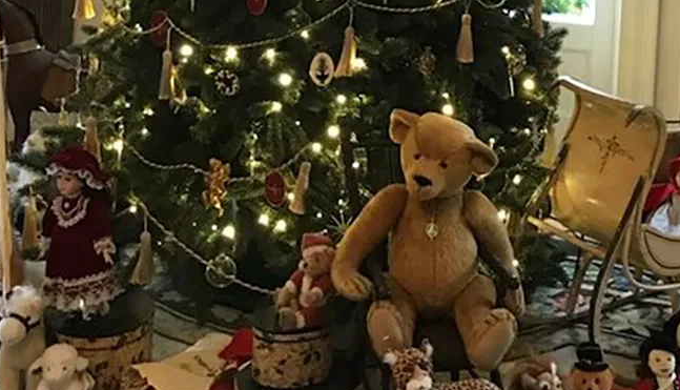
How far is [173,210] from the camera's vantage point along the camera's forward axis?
142 inches

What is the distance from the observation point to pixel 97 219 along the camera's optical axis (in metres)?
3.22

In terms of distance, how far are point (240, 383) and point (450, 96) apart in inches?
39.5

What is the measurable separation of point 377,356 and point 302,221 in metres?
0.74

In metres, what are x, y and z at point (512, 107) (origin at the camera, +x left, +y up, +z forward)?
(-0.47, 0.24, 3.71)

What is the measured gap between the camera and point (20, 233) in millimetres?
3911

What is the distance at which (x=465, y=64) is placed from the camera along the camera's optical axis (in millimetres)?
3513

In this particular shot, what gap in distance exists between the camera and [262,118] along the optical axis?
3435mm

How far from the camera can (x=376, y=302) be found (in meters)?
2.87

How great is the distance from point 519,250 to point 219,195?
0.87 m

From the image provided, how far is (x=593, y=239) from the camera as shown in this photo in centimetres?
341

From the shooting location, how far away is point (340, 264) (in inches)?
115

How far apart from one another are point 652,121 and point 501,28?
0.53 meters

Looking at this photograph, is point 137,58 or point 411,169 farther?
point 137,58

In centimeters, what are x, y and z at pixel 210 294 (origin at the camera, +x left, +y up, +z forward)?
(35, -27, 367)

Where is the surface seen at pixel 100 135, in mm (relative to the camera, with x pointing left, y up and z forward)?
(650, 162, 3704)

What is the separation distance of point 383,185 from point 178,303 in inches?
30.7

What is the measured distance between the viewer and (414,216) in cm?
291

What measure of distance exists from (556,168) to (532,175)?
15cm

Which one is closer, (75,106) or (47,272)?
(47,272)
